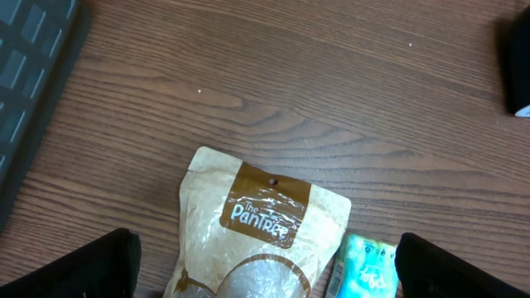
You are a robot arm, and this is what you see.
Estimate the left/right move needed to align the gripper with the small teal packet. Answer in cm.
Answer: 8.6 centimeters right.
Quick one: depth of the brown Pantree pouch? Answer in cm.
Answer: 22.9 centimeters.
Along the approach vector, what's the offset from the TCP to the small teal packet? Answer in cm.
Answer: 8.7 centimeters.
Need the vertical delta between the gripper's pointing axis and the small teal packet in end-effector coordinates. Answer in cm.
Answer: 12.8 centimeters down.
